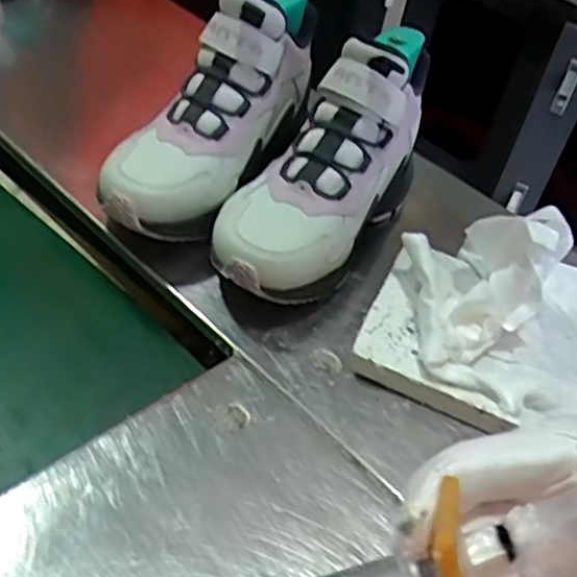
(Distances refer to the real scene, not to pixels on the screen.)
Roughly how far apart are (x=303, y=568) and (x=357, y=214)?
0.216 meters

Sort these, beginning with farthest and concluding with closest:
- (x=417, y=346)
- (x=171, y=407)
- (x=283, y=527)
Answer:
(x=417, y=346) > (x=171, y=407) > (x=283, y=527)

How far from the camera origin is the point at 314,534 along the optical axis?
0.343 meters

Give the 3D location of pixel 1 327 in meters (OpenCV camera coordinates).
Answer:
(-0.179, 0.024, 0.442)

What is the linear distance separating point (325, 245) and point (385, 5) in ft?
4.902

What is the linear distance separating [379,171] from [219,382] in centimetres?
17.3

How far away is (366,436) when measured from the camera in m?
0.392

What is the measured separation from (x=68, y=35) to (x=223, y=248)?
0.633m

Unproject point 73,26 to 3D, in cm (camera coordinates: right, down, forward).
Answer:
(-28.1, -34.2, 91.7)

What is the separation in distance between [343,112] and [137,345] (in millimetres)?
201

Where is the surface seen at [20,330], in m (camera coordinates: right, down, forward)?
(-0.167, 0.026, 0.442)

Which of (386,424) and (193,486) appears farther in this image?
(386,424)

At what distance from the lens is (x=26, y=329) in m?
0.444

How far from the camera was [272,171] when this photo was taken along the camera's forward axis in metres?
0.462

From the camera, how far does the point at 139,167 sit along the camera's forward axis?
1.459 ft

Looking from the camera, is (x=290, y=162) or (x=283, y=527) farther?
(x=290, y=162)

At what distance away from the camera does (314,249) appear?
1.396 feet

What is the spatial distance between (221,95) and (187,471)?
24.7 cm

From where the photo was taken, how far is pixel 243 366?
0.412 meters

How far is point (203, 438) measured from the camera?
0.372m

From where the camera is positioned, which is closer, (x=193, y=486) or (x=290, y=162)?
(x=193, y=486)

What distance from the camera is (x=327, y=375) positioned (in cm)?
41.8

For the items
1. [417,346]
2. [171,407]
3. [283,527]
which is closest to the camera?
[283,527]
